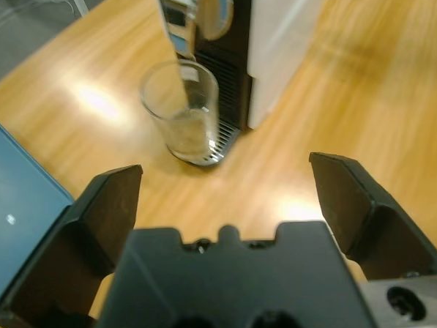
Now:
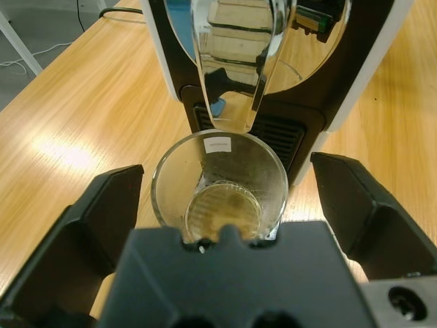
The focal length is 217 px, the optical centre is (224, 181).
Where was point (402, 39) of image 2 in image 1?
[394, 37]
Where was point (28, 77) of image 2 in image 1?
[74, 17]
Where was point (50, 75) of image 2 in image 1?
[93, 17]
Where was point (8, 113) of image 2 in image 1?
[61, 38]
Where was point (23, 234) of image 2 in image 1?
[60, 121]
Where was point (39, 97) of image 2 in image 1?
[85, 30]
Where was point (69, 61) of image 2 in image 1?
[112, 6]
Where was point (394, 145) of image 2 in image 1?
[339, 117]
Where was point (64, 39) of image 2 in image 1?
out of view
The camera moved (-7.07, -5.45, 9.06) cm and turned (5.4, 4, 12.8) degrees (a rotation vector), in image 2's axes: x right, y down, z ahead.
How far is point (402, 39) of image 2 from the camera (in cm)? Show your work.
Same point in image 1: (394, 37)
Lens distortion: too large to triangulate
Depth by eye: about 35.0 cm
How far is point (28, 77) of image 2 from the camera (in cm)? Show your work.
Same point in image 1: (74, 17)
Lens distortion: too large to triangulate
Depth by eye: about 153.5 cm
